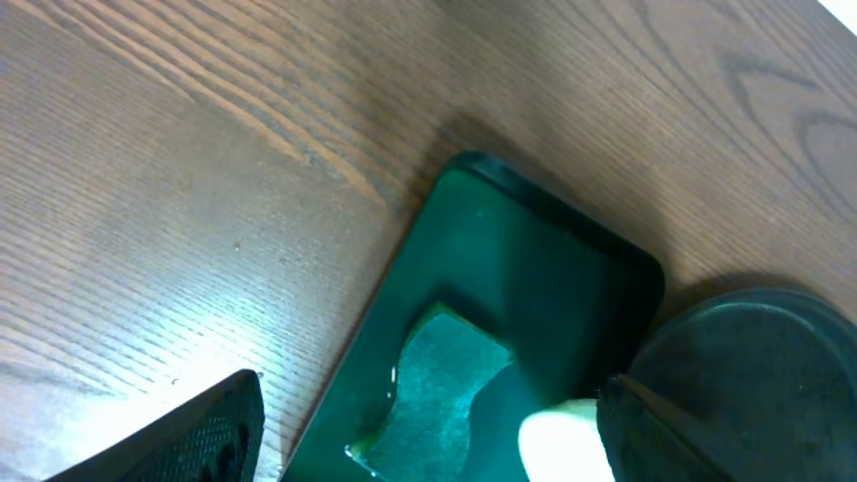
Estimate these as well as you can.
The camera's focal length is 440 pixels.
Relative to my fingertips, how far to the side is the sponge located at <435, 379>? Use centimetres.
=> right: 0.3 centimetres
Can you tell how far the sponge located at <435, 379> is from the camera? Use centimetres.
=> about 28.5 centimetres
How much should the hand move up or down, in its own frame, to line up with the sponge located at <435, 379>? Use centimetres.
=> down: 13.5 centimetres
